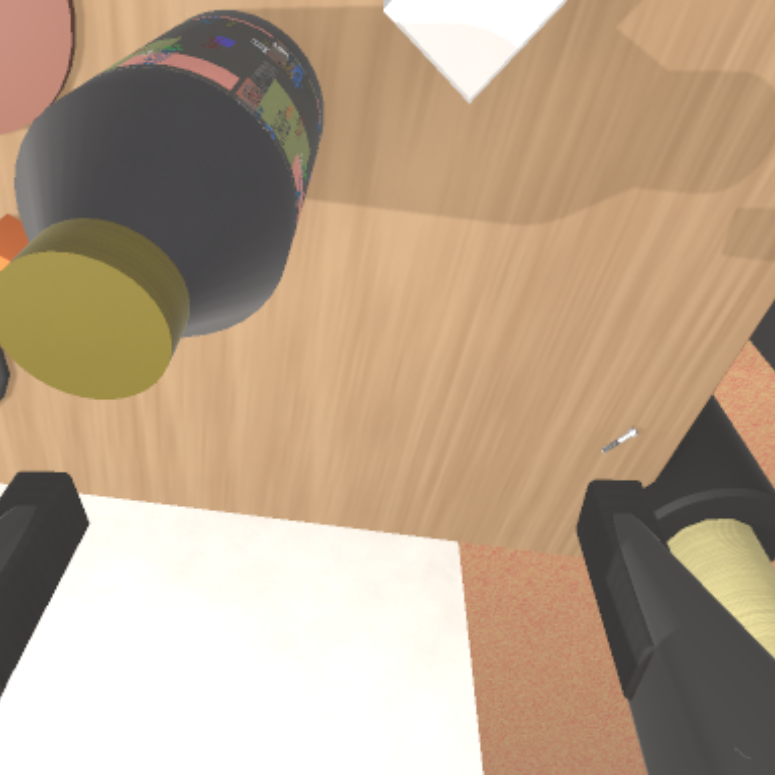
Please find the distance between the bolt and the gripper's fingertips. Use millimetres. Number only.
242
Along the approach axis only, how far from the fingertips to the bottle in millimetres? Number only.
38
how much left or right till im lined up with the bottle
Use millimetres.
left 33
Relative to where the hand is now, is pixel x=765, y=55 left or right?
right
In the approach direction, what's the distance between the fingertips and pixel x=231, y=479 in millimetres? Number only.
165
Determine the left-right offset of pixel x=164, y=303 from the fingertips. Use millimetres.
left 28
